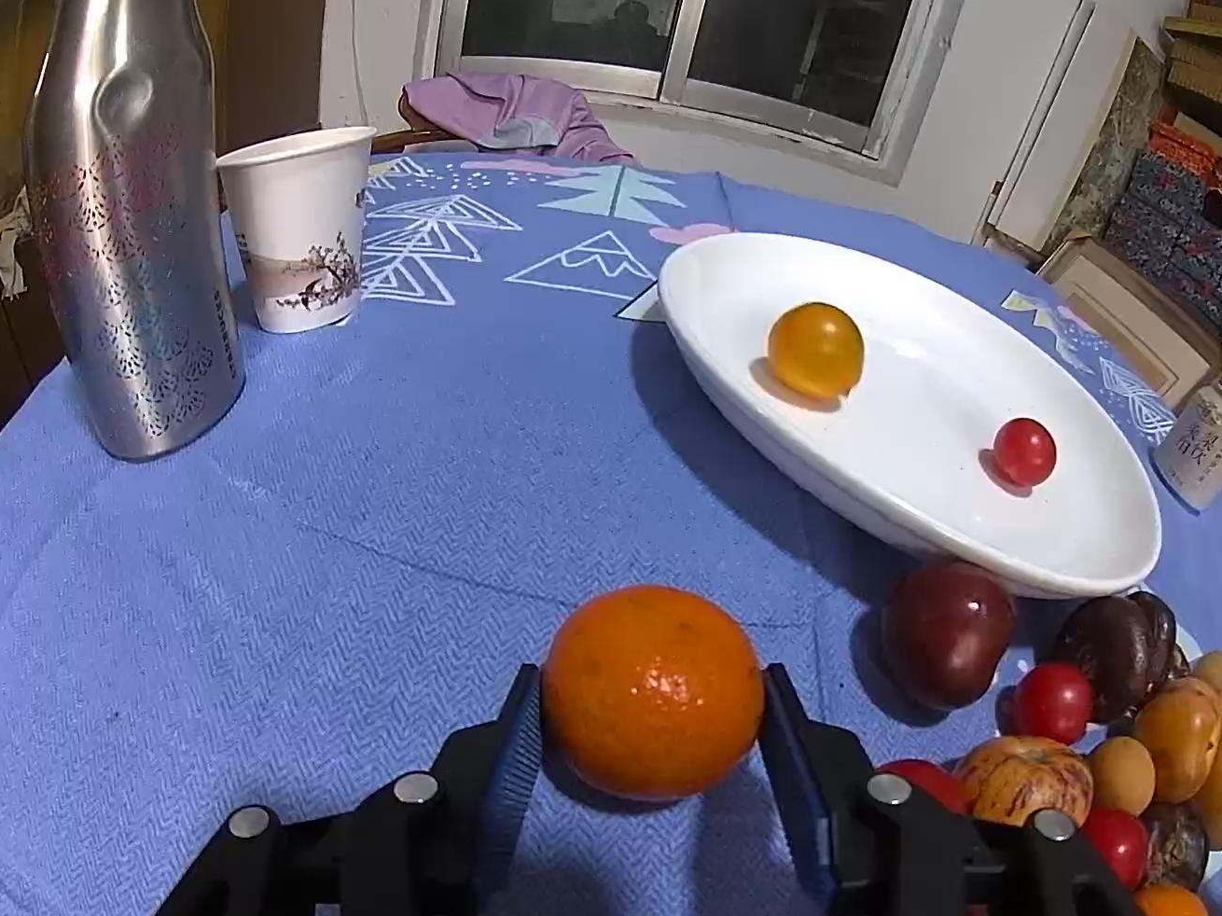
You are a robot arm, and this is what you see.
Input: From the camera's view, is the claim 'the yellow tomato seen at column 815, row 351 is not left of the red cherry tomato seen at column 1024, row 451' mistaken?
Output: Yes
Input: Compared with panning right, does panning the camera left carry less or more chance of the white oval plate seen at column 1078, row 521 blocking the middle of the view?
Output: Less
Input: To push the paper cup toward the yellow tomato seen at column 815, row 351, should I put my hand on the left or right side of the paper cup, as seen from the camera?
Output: Left
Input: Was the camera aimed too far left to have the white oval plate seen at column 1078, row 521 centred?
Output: Yes
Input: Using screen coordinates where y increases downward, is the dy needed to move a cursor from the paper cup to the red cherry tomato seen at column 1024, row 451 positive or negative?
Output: Positive
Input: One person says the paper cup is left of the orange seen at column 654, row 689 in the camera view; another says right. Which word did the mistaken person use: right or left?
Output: Right
